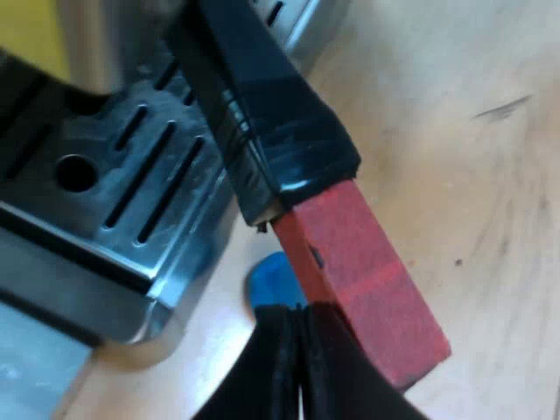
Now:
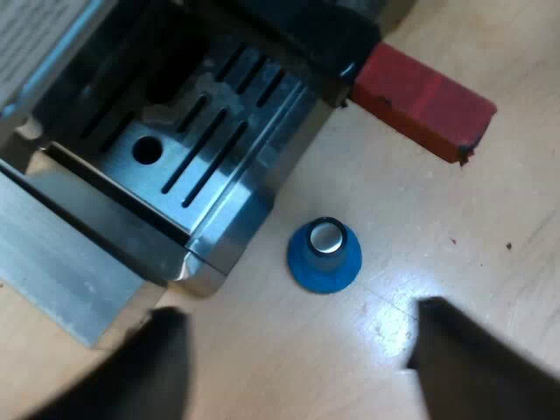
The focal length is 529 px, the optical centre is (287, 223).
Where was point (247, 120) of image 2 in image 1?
[202, 135]
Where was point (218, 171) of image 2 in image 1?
[176, 196]
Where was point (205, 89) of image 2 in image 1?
[143, 99]
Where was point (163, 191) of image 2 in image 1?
[106, 224]
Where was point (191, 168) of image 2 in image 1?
[141, 194]
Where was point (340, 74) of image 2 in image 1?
moved
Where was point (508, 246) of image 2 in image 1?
[457, 263]
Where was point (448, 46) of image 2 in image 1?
[366, 74]
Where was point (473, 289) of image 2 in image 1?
[437, 310]
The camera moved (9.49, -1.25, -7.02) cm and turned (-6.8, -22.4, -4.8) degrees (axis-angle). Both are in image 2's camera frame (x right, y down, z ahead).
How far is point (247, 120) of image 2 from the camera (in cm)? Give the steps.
Match in image 1: (202, 135)
Lens distortion: small
Corrected for the turn = (202, 135) rotated by (6.8, 22.4, 4.8) degrees = (423, 68)
Shift in x = 423 - 247 = 176 px
Pixels from centre = 423 - 287 = 136 px
Depth = (focal length * move right - pixels from centre * move ahead) / shift = (529 * 9.49 - 136 * (-7.02)) / 176 = (5020.21 - (-954.72)) / 176 = 5974.93 / 176 = 33.9 cm
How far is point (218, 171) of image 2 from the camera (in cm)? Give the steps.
Match in image 1: (176, 196)
Lens distortion: small
Corrected for the turn = (176, 196) rotated by (6.8, 22.4, 4.8) degrees = (391, 131)
Shift in x = 391 - 218 = 173 px
Pixels from centre = 391 - 287 = 104 px
Depth = (focal length * move right - pixels from centre * move ahead) / shift = (529 * 9.49 - 104 * (-7.02)) / 173 = (5020.21 - (-730.08)) / 173 = 5750.29 / 173 = 33.2 cm
